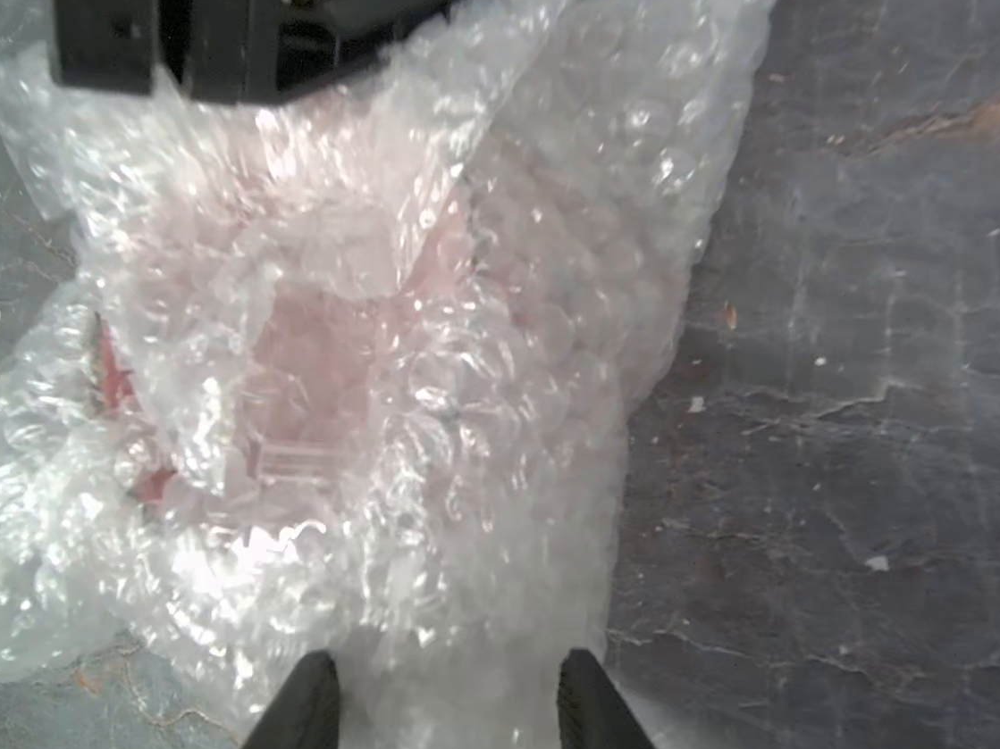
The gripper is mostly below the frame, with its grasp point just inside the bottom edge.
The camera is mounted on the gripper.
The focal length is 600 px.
Give the end-effector-frame move to the bubble wrap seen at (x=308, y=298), all three parts. (Unit: mm)
Approximately 26 mm to the left, 50 mm up and 34 mm forward.
